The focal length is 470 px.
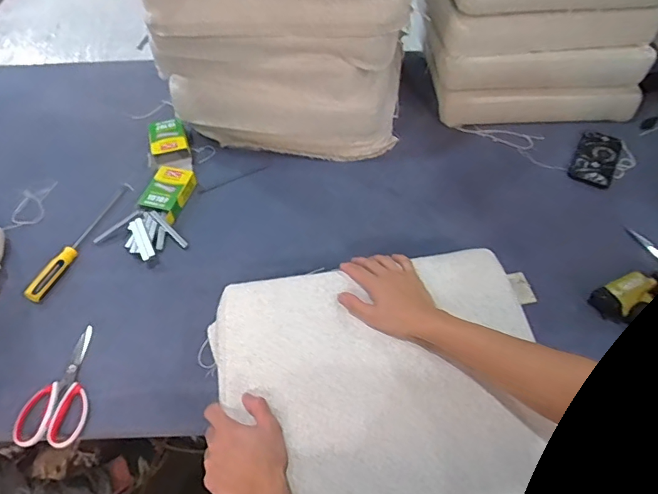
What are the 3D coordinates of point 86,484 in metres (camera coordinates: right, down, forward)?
(-0.654, 0.642, 1.264)

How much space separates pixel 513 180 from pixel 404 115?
30.1 cm

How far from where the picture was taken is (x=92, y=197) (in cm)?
102.2

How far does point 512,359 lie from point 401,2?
603 millimetres

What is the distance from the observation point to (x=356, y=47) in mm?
839

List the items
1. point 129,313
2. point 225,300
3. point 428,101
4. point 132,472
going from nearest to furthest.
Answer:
point 225,300 < point 129,313 < point 428,101 < point 132,472

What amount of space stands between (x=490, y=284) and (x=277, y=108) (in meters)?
0.544

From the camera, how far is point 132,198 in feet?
3.233

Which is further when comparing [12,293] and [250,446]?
[12,293]

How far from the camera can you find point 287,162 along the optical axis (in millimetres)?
1020

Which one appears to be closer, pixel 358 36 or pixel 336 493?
pixel 336 493

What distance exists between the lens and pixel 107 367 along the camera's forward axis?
0.774 meters

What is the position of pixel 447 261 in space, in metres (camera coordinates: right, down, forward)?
(0.191, 0.023, 0.758)

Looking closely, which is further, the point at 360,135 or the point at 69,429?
the point at 360,135

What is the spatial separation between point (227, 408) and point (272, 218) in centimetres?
40.5

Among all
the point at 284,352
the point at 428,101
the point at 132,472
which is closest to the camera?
the point at 284,352

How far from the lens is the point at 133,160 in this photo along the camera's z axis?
109.6 centimetres

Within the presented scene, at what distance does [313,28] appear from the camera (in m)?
0.801

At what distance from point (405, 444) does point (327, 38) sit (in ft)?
2.172

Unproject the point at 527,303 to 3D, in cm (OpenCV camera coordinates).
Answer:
(34.2, 9.6, 80.3)

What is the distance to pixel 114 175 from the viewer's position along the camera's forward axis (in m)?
1.062

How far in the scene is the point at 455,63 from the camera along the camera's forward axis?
0.985 meters

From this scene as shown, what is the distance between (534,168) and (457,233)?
0.251 metres
